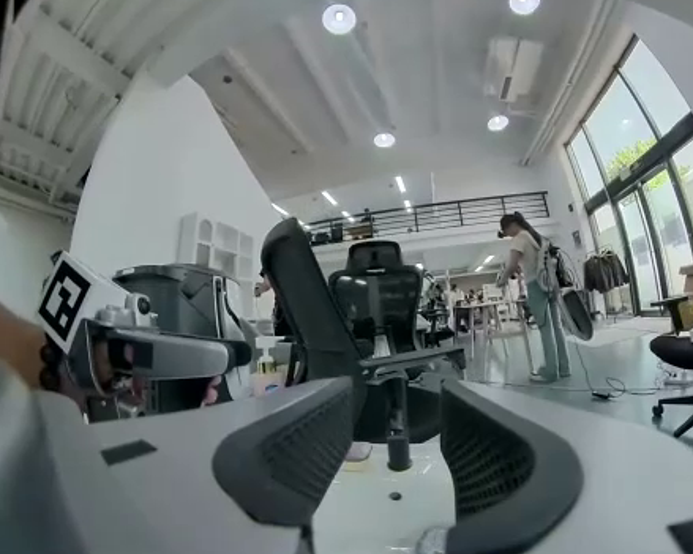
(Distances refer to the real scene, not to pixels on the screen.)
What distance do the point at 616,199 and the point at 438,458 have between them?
5.661m

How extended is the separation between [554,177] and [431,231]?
3.603 m

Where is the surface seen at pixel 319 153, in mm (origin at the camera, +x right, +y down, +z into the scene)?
(-954, -3854, 7104)

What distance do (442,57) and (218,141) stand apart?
15.010ft

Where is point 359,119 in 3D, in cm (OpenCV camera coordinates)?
(20.1, -447.4, 603.3)

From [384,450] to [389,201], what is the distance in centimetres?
727.1

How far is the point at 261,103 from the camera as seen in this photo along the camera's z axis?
17.521ft

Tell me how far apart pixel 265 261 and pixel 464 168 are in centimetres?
685.4

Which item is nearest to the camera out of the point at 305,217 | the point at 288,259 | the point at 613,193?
the point at 288,259

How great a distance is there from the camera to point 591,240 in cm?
344.7

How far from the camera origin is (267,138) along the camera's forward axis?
21.966 feet

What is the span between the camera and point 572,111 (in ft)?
9.499

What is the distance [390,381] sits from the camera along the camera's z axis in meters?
0.394

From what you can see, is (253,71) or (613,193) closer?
(613,193)

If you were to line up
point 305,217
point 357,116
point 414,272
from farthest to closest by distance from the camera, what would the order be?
point 305,217
point 357,116
point 414,272

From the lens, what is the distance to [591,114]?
8.687ft

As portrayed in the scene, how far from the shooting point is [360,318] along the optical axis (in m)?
1.295

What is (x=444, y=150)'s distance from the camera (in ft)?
19.562

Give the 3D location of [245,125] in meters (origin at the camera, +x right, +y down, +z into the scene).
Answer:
(-3.042, -4.216, 6.063)

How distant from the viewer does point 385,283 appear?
124.7 cm

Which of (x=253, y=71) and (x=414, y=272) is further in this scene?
(x=253, y=71)

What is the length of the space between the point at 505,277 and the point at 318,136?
7010 mm
